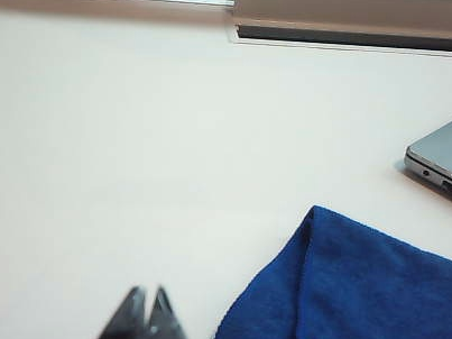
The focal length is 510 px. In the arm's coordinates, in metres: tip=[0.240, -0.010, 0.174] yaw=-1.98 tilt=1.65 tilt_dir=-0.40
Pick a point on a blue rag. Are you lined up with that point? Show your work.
Blue rag: pixel (390, 304)
Spot straight below the gripper: below the image
Gap right in the image ≈ 0.124 m
Gap up in the image ≈ 0.144 m
Image right, in the arm's axes = (cos(yaw), sin(yaw)) = (cos(-1.98), sin(-1.98)) = (-0.398, -0.917)
Image up, in the arm's axes = (-sin(yaw), cos(yaw)) = (0.917, -0.398)
Move = gap right * image right + gap up * image up = 0.124 * (-0.398, -0.917) + 0.144 * (0.917, -0.398) = (0.083, -0.171) m
Goal = tip + move = (0.240, -0.010) + (0.083, -0.171) = (0.323, -0.181) m
Distance to move = sqrt(0.083^2 + (-0.171)^2) = 0.190 m
Lined up (within 0.02 m)? 0.190 >= 0.02, so no
